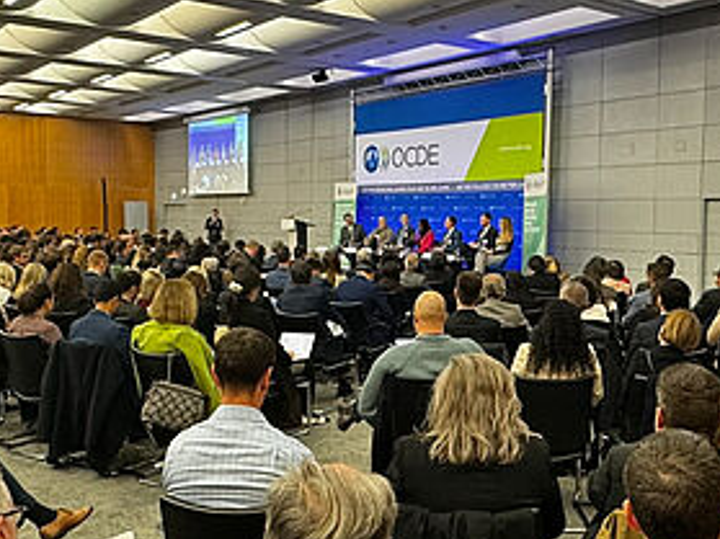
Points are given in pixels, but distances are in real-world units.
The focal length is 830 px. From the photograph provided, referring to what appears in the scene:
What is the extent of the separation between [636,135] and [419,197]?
4.84m

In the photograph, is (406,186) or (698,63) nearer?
(698,63)

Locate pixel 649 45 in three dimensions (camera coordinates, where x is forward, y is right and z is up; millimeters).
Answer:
(11869, 4216, 3259)

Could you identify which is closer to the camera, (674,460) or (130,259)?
(674,460)

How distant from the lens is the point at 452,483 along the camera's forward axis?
8.15 feet

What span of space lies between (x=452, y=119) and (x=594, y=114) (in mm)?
3116

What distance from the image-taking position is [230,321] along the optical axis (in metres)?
6.23

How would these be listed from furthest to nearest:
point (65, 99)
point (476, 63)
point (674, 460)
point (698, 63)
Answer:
1. point (65, 99)
2. point (476, 63)
3. point (698, 63)
4. point (674, 460)

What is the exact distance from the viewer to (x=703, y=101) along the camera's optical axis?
1115 centimetres

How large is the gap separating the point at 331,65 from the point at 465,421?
1345 centimetres

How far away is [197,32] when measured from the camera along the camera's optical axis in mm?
12806

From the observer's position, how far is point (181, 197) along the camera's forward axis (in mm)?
24048

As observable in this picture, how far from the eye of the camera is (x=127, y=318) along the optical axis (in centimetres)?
600

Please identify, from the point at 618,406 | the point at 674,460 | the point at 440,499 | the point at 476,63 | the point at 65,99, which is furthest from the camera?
the point at 65,99

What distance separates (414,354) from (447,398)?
1.45 metres

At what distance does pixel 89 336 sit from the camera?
5.40m

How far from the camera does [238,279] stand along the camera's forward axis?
669 centimetres

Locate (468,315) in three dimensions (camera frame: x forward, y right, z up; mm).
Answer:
(5813, 777, -325)

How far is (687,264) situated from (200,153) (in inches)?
585

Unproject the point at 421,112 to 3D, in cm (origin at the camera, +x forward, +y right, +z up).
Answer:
(1585, 123, 302)

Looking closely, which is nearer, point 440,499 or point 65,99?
point 440,499

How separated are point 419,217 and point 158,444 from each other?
1057 centimetres

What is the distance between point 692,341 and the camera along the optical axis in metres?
4.50
